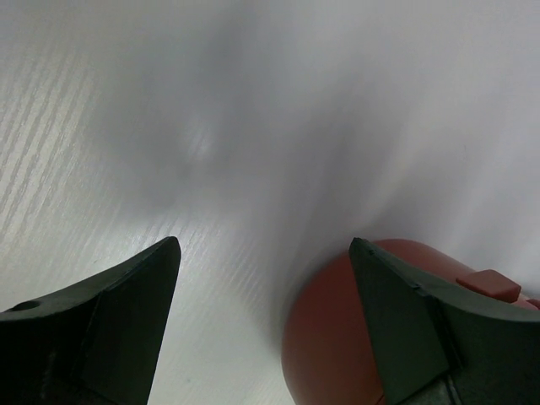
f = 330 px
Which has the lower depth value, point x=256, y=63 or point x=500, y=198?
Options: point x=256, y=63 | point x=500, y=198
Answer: point x=256, y=63
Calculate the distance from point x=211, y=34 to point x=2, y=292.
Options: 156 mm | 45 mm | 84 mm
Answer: 156 mm
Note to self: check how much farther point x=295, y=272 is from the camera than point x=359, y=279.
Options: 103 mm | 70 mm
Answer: 70 mm
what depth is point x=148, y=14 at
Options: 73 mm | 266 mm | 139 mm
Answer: 139 mm
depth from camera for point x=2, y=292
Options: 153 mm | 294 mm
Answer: 153 mm
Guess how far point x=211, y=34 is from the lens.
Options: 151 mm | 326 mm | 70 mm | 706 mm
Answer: 151 mm
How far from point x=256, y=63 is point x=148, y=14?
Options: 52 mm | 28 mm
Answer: 52 mm
